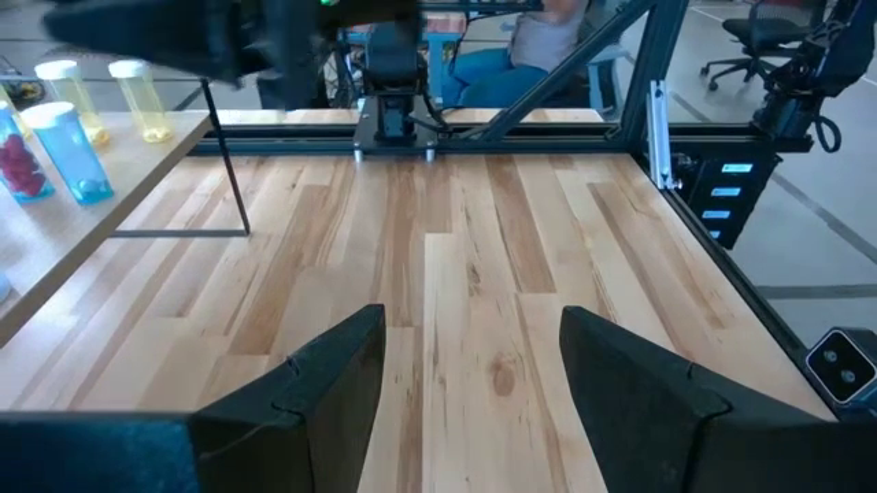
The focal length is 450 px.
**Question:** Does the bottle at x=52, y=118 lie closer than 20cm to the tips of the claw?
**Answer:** No

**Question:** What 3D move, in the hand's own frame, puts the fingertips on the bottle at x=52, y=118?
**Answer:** Left by 24.4cm, up by 4.0cm and forward by 17.7cm

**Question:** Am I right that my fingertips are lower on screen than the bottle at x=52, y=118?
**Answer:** Yes

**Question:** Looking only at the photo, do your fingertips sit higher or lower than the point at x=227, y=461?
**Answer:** Higher

